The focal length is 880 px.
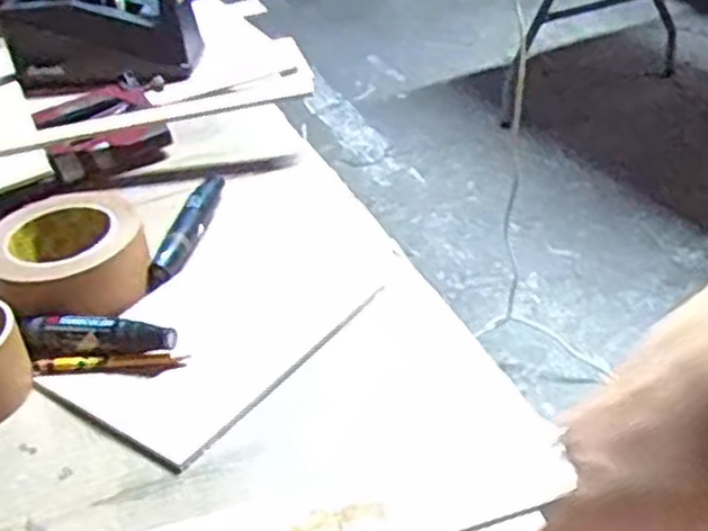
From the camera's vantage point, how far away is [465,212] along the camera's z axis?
2078 millimetres

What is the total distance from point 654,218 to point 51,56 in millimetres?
1478

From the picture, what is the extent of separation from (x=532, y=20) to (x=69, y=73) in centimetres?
171.9

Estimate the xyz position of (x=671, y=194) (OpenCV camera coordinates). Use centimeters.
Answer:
(75.2, -17.0, 212.4)

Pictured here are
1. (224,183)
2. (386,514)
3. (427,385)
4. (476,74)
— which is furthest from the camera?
(476,74)

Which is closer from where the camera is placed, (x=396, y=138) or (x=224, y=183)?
(x=224, y=183)

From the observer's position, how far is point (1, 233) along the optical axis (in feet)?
2.16

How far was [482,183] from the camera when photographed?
2.17 m

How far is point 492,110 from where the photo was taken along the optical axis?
2.45 m

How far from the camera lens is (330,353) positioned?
1.814 feet

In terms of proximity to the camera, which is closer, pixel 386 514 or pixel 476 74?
pixel 386 514

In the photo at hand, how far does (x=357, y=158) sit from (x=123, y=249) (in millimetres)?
1834

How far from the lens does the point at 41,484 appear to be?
0.49 meters

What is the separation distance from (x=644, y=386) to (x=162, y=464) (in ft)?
0.96

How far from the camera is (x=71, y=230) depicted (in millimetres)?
655

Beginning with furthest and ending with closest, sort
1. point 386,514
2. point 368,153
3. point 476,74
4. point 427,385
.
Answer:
1. point 476,74
2. point 368,153
3. point 427,385
4. point 386,514

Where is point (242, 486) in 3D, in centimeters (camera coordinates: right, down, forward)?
(-5.9, 11.7, 46.2)

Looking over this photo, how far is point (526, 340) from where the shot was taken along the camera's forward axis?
1.67m

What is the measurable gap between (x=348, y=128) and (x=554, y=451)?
214.8 cm

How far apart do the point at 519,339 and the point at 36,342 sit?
122.0 cm

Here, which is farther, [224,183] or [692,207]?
[692,207]

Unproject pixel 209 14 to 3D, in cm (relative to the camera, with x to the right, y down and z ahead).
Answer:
(-17.1, -29.9, 103.5)

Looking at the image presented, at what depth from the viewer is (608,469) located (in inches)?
11.46
